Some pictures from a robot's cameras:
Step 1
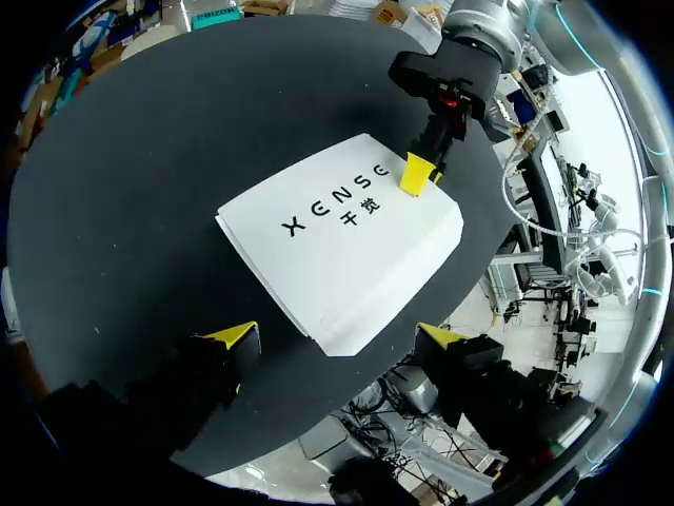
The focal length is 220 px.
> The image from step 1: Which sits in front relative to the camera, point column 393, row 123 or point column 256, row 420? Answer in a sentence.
Point column 256, row 420 is nearer.
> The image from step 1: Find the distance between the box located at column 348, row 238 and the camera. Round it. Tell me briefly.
17 centimetres, roughly.
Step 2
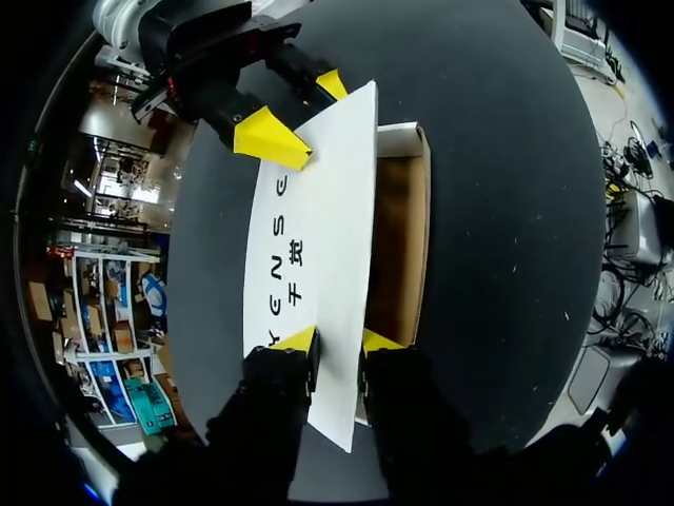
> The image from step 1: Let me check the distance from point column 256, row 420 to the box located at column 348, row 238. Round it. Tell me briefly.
~24 centimetres
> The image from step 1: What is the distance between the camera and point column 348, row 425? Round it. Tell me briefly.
82 centimetres or so.
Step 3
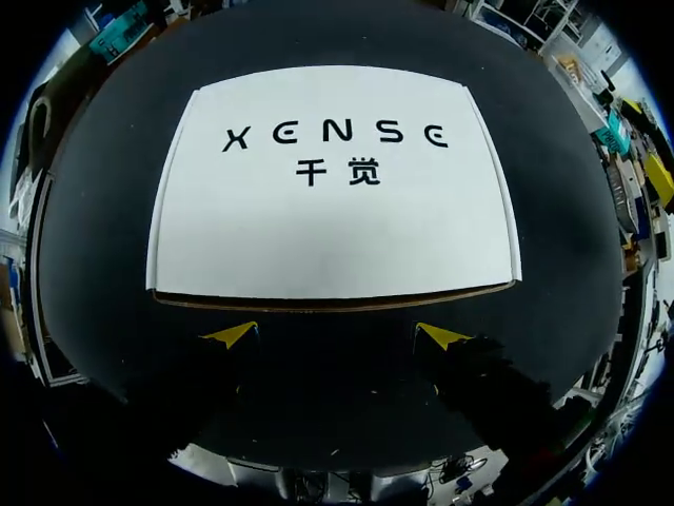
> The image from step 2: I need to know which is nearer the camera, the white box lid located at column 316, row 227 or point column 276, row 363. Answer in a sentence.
That's point column 276, row 363.
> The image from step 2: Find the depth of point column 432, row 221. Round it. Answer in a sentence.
I'd estimate 14 centimetres.
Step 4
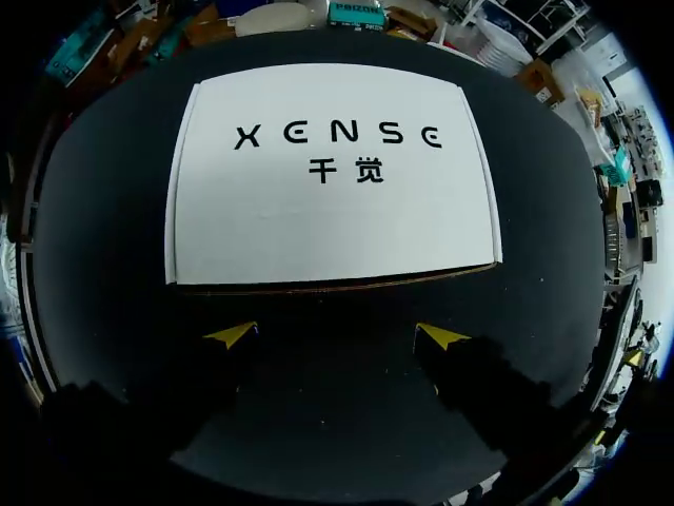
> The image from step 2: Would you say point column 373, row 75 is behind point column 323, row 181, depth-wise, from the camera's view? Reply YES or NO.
YES.
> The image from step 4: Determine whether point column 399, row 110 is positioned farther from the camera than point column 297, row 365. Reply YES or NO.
NO.
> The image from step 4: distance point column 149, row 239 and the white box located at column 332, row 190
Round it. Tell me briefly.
Roughly 15 centimetres.
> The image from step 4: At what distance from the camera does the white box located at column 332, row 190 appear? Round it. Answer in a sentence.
The depth is 10 centimetres.
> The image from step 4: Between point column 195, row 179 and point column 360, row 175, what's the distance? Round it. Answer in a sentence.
They're about 8 centimetres apart.
